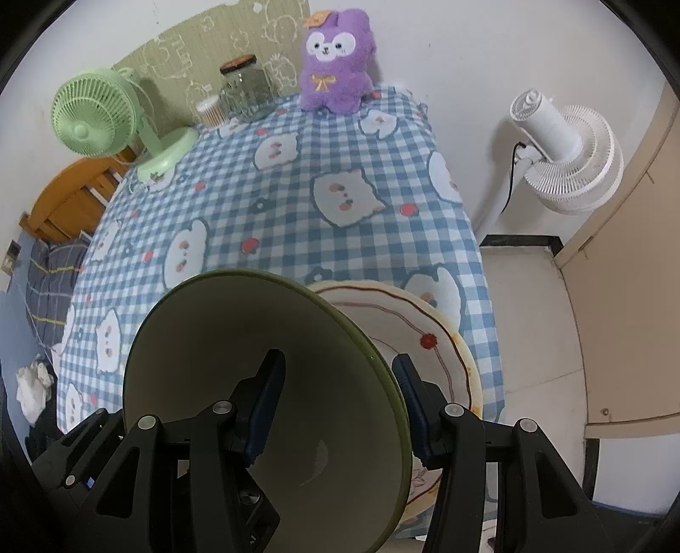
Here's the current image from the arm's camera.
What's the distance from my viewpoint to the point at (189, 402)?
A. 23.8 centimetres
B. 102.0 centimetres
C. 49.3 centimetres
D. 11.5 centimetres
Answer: D.
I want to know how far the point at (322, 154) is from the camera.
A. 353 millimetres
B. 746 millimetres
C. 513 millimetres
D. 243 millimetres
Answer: A.
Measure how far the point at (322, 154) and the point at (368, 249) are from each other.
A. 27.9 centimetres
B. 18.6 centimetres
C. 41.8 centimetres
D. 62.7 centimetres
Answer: B.
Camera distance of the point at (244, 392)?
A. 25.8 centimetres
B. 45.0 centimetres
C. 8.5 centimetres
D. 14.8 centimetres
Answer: C.
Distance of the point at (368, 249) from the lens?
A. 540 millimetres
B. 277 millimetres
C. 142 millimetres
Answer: B.
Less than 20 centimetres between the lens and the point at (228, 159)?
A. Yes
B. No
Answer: B.
